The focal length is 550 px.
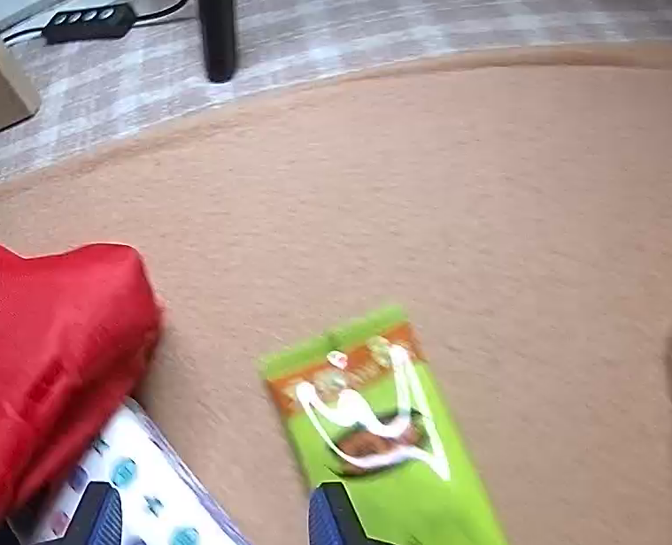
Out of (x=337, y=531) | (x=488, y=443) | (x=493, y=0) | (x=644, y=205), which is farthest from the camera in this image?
(x=493, y=0)

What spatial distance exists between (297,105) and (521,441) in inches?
5.93

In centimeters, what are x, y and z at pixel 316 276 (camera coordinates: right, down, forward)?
(-0.6, 0.1, 17.6)

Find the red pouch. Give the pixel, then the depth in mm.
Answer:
(7, 398), 110 mm

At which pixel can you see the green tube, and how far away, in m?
[397, 451], 0.135 m

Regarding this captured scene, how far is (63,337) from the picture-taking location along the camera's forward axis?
0.402ft

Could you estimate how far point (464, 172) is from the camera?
7.34 inches

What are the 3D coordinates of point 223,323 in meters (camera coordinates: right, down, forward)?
(-0.036, 0.016, 0.174)

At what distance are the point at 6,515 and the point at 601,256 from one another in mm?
186

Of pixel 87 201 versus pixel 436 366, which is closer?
pixel 436 366

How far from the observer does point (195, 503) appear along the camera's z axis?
122 mm

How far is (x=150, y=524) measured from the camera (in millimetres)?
118

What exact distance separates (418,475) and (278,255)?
0.285 ft

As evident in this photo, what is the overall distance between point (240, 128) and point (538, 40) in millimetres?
139

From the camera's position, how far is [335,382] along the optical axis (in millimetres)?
153

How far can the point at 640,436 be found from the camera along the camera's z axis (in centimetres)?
13.5

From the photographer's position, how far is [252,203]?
195mm

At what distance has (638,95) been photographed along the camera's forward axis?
0.630ft

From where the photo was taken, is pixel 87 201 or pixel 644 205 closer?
pixel 644 205
